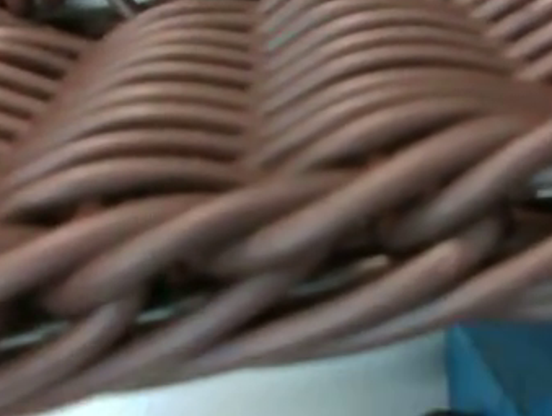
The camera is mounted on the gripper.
- depth at the point at (x=223, y=132): 3.3 inches
- the point at (x=407, y=170) depth value: 2.8 inches
- the point at (x=460, y=144) observed depth: 2.8 inches
- the point at (x=57, y=39) camera depth: 4.4 inches
- estimated depth of the point at (x=223, y=155): 3.2 inches
- the point at (x=406, y=276) depth value: 2.8 inches
- the point at (x=95, y=126) observed depth: 3.3 inches
- the point at (x=460, y=144) ↔ the point at (x=57, y=39) distance: 2.2 inches
